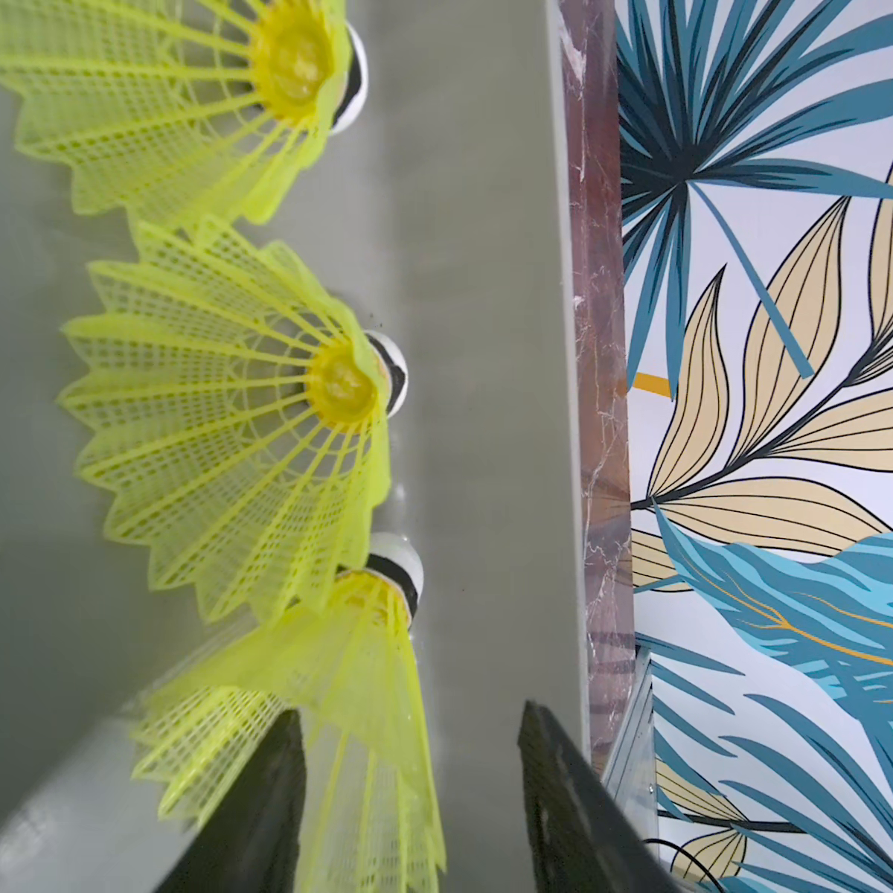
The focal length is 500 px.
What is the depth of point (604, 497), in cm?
41.0
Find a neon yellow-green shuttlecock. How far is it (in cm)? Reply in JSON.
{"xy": [178, 97], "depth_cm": 10.2}
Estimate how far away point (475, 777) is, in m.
0.180
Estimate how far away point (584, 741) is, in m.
0.161
